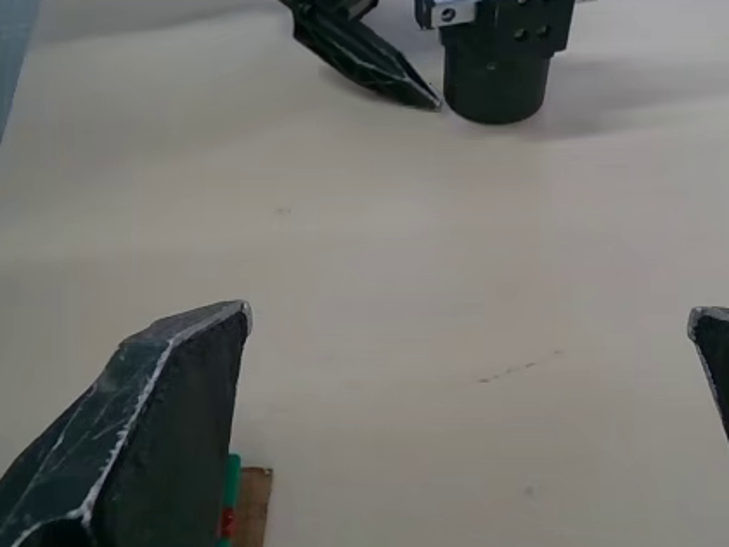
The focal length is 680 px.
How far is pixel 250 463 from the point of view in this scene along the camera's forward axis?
0.191 meters

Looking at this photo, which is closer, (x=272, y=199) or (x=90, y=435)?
(x=90, y=435)

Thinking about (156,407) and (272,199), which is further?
(272,199)

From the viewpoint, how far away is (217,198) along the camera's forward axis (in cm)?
26.4

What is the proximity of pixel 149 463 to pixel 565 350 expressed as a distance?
16.0 cm

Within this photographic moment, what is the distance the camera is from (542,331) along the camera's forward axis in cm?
21.1

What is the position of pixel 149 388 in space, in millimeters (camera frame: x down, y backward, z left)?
(12, -71, 21)

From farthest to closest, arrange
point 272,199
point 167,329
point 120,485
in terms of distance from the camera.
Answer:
point 272,199 → point 167,329 → point 120,485

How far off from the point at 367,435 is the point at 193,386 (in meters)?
0.119

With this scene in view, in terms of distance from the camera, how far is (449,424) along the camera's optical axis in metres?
0.194

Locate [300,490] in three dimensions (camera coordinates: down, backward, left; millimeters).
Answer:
(58, -185, 17)

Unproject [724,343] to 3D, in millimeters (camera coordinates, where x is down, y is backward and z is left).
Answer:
(10, -90, -50)

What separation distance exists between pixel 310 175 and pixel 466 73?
0.247ft

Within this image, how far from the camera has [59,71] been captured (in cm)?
32.9

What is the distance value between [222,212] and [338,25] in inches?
3.88

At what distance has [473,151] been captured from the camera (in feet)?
0.896

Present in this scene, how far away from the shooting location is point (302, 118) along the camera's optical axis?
0.964ft

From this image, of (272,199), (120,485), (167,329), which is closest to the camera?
(120,485)

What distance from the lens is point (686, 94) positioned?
0.948 feet

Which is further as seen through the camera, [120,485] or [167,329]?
[167,329]

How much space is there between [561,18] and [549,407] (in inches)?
5.96

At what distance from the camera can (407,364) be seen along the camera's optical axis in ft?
0.681

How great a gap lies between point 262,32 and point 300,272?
0.165 m
